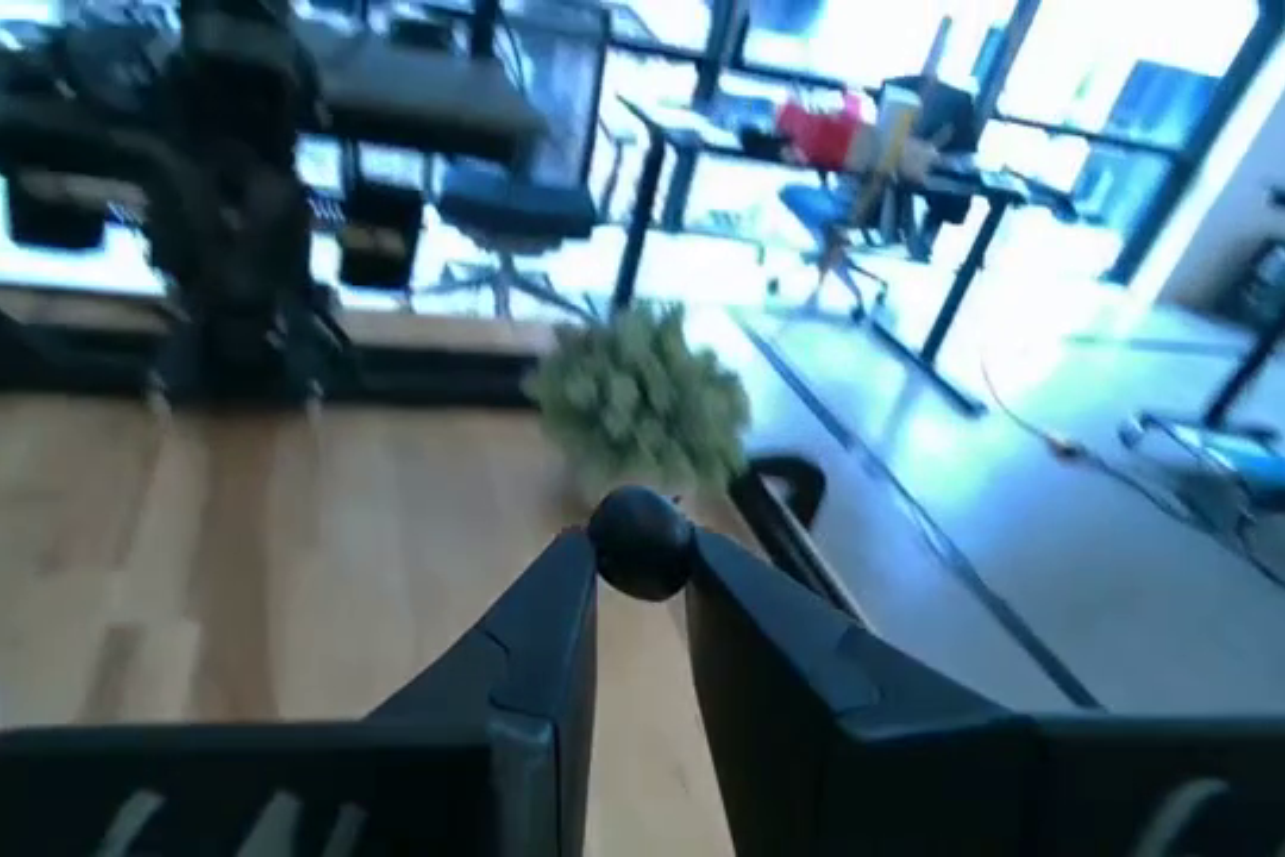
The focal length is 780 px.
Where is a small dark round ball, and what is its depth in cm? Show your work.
Pixel: (638, 524)
Edges: (640, 486), (640, 598)
Size in pixels = 598 − 486 = 112 px
Real size ≈ 1.6 cm
Distance from the camera = focal length × real size ÷ size in pixels = 780 × 1.6 ÷ 112 = 11.1 cm
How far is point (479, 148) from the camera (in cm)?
102.4
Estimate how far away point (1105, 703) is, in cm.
183.2
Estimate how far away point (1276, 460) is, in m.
2.90
